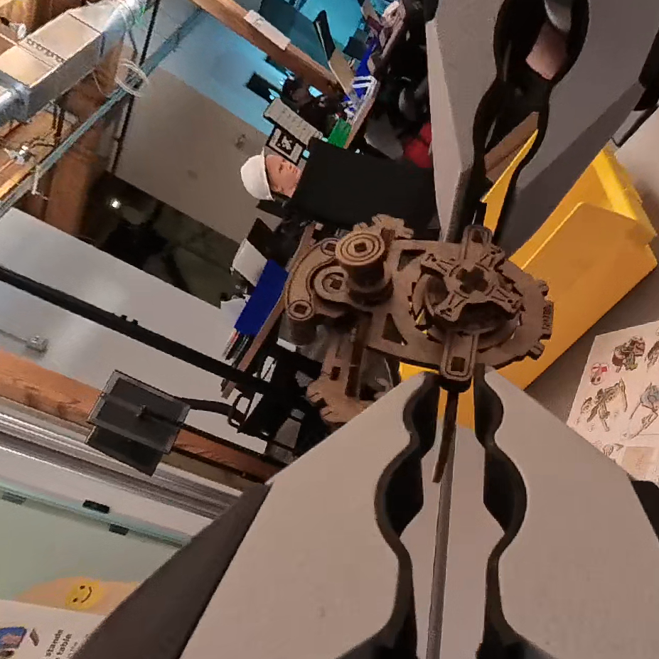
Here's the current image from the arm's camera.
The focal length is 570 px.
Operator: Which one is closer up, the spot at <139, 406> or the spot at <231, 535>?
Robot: Of the spot at <139, 406> and the spot at <231, 535>, the lower depth value goes to the spot at <231, 535>.
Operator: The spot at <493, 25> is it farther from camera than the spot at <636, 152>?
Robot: nope
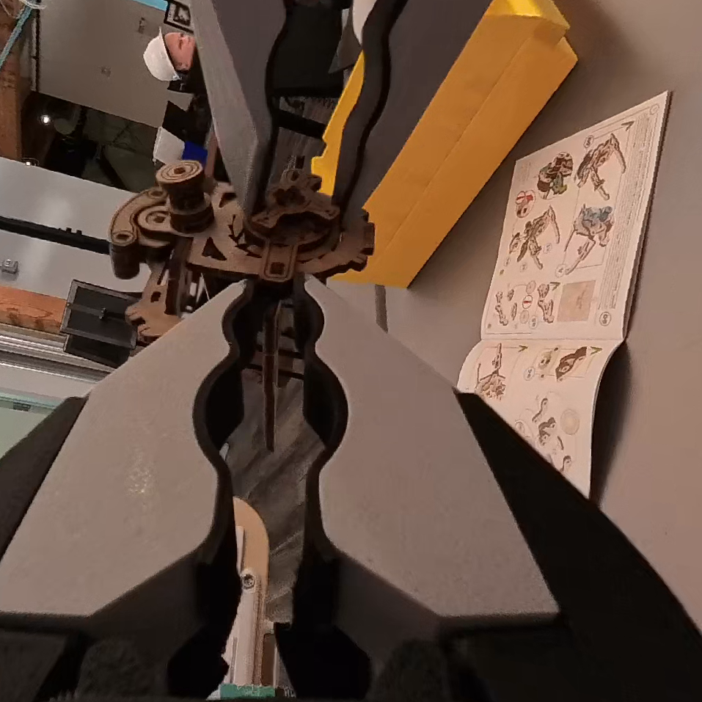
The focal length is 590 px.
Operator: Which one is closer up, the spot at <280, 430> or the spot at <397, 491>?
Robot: Of the spot at <280, 430> and the spot at <397, 491>, the lower depth value goes to the spot at <397, 491>.
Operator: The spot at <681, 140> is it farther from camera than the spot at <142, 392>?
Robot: yep
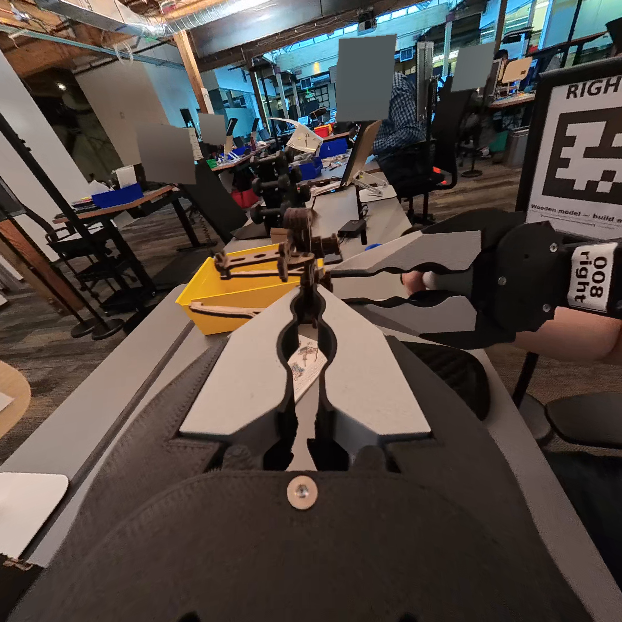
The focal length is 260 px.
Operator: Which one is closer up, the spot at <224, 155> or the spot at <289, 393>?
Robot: Of the spot at <224, 155> and the spot at <289, 393>, the lower depth value goes to the spot at <289, 393>.
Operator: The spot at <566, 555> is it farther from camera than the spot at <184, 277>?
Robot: nope
